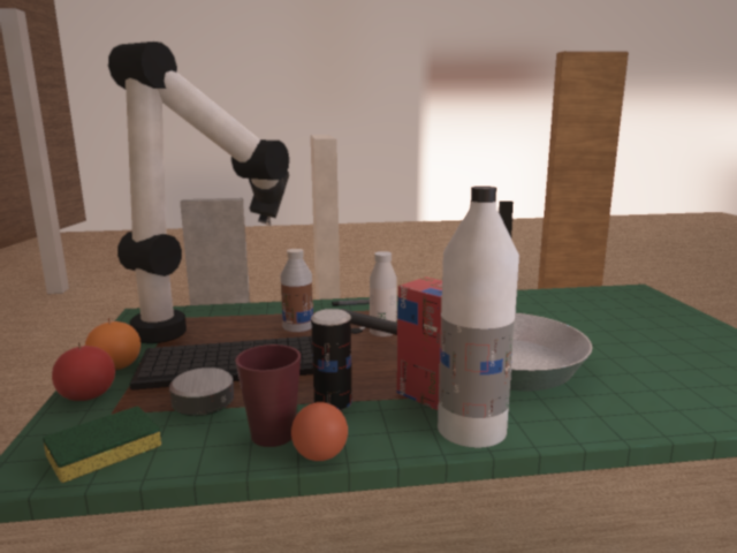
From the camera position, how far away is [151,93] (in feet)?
3.07

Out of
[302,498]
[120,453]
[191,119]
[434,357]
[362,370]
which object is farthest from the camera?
[302,498]

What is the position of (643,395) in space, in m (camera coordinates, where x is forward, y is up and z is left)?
(0.814, -0.171, -0.395)

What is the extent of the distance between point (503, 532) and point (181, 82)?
50.10 inches

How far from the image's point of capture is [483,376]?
0.66m

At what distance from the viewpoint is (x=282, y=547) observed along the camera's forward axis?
1.39 meters

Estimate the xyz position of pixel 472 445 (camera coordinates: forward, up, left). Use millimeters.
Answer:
(691, -206, -127)

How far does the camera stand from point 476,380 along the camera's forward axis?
0.67 m

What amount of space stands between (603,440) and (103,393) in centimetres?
68.3

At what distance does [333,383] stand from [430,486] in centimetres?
99.7

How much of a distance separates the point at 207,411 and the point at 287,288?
0.33m

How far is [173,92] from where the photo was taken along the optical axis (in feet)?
3.12

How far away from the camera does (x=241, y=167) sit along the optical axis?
1048mm

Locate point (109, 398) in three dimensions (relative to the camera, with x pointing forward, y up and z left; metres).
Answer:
(0.817, -0.175, 0.373)

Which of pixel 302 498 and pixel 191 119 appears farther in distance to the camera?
pixel 302 498

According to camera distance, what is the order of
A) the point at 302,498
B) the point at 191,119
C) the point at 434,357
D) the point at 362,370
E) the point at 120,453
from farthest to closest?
1. the point at 302,498
2. the point at 191,119
3. the point at 362,370
4. the point at 434,357
5. the point at 120,453

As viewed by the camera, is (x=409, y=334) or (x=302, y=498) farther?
(x=302, y=498)

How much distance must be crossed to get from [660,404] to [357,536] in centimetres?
90.6

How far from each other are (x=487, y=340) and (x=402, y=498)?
3.483 feet

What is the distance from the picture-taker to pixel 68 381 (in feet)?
2.53

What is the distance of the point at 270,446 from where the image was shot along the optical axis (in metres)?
0.69

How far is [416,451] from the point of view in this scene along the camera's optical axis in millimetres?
684
